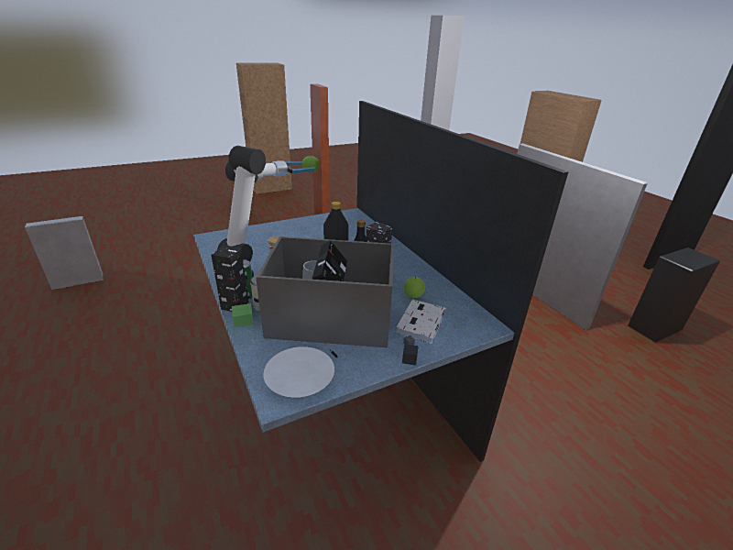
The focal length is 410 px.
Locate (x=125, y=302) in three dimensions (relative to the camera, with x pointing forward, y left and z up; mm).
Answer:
(2502, 1463, -164)

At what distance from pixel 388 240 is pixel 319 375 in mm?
629

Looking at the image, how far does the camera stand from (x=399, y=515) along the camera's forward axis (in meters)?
1.47

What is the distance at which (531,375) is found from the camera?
208.7cm

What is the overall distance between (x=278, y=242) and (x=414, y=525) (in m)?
1.08

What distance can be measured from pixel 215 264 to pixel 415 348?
0.66 metres

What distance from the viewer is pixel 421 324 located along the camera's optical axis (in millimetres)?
1309

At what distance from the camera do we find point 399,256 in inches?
68.36

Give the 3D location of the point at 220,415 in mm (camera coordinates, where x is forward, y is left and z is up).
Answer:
(1808, 643, -619)

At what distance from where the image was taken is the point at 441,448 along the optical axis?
5.592 feet

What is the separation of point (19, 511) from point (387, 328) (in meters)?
1.45

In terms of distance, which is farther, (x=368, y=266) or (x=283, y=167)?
(x=283, y=167)

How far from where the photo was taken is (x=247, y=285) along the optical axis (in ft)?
4.58

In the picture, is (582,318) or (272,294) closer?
(272,294)

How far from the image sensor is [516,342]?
52.64 inches

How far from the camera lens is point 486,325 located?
134.8cm

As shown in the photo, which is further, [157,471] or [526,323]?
[526,323]
